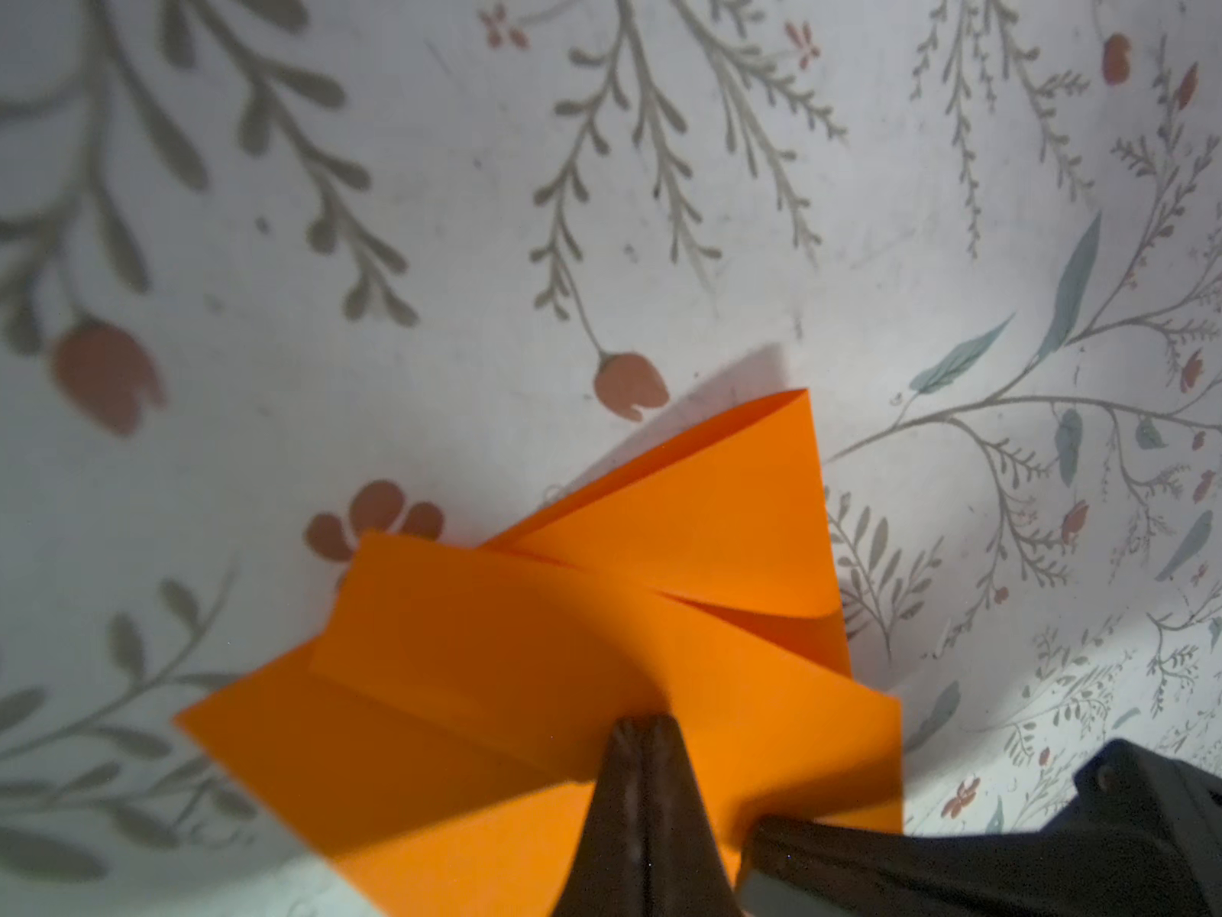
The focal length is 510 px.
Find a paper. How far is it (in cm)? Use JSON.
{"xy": [363, 733], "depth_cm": 7.4}
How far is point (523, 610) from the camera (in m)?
0.077
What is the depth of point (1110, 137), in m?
0.103
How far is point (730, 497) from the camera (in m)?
0.085
